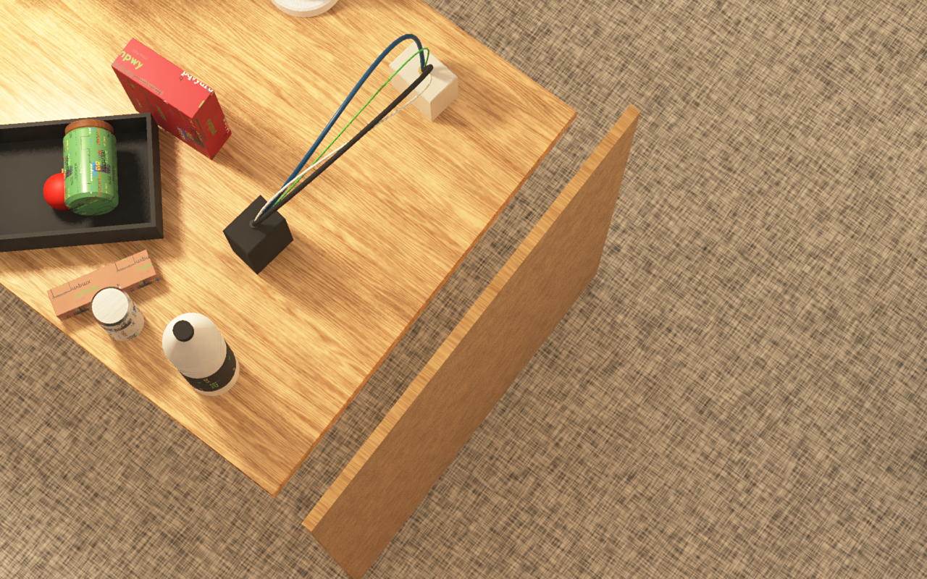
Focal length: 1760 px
Operator: Tell me which of the spot at (x=72, y=347) and the box at pixel (x=110, y=275) is more distant from the lens.
Robot: the spot at (x=72, y=347)
Operator: Tell me which of the spot at (x=526, y=243) and the spot at (x=465, y=491) is more distant from the lens.
Robot: the spot at (x=465, y=491)
Operator: Can you tell how far the jar at pixel (x=90, y=167) is from the camera?
Robot: approx. 9.4 feet
Operator: What depth does the camera see the can at pixel (x=116, y=313) at?
Robot: approx. 9.3 feet
